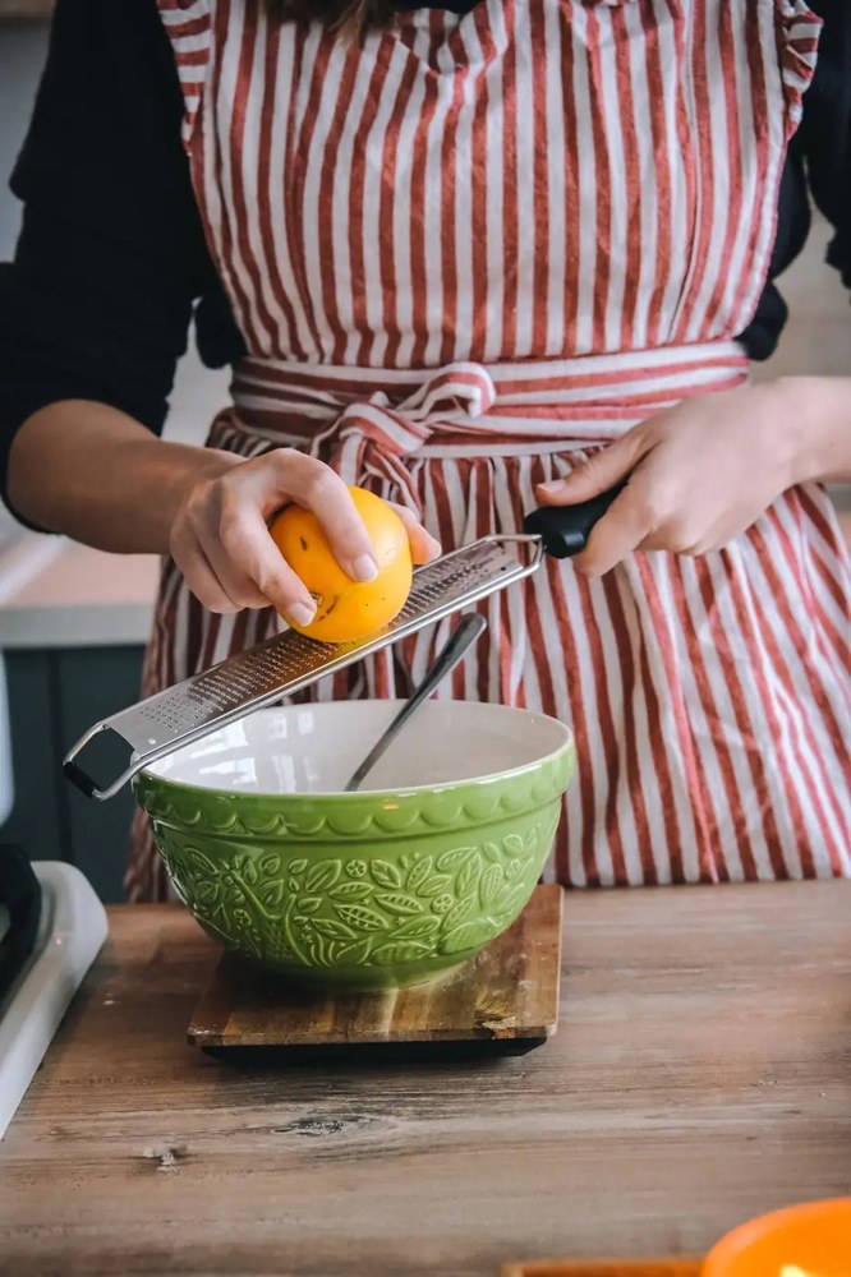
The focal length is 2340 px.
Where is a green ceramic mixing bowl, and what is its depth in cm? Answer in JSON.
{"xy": [366, 843], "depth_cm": 107.7}
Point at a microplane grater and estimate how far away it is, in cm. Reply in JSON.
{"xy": [297, 662], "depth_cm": 115.9}
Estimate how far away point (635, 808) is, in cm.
135.7
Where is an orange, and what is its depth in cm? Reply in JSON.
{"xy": [331, 580], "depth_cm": 112.4}
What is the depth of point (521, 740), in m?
1.207
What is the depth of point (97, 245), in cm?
142.2
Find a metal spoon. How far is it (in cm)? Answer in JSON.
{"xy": [423, 691], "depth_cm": 124.8}
